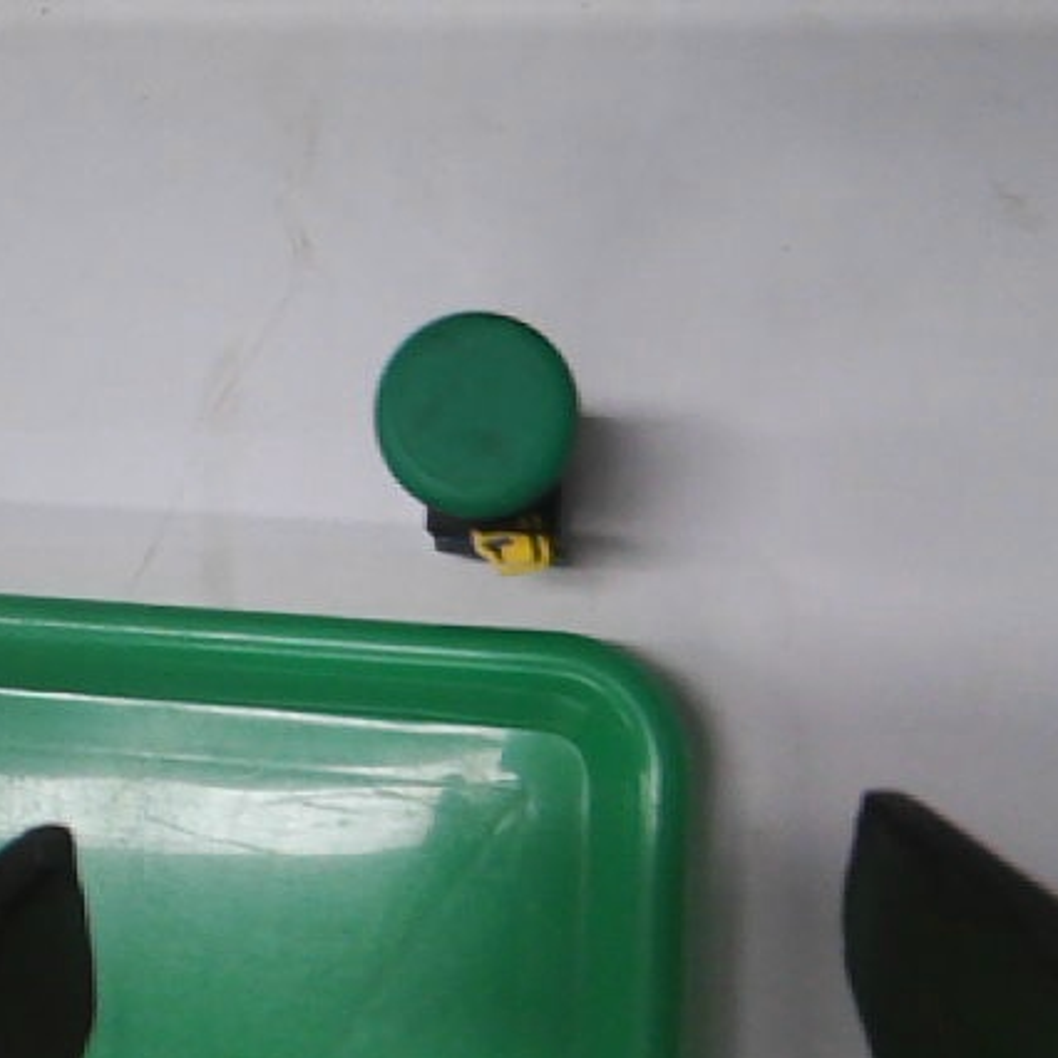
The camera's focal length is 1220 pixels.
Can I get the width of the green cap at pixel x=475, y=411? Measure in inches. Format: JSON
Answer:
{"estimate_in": 1.5}
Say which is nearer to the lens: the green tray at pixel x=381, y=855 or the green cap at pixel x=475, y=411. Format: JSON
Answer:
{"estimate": "green cap"}
